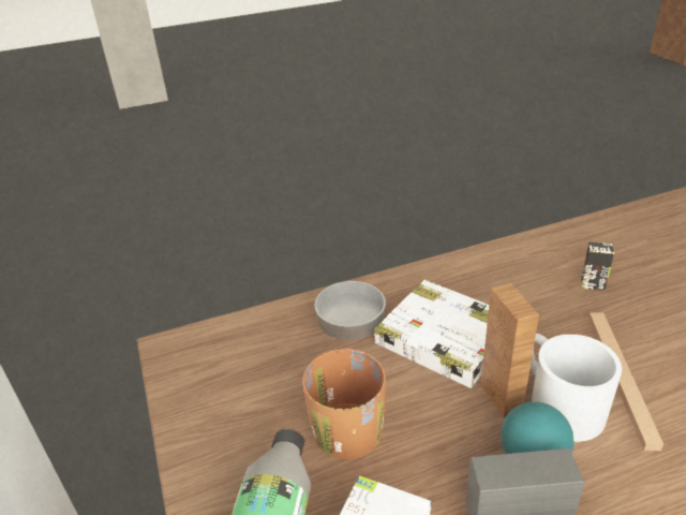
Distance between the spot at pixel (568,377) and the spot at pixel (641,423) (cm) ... 8.2 cm
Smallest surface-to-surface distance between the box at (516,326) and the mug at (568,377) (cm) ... 0.9 cm
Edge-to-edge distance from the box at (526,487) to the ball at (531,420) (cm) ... 0.6 cm
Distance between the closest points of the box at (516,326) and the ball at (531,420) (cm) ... 2.1 cm
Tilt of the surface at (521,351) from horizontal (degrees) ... 90°
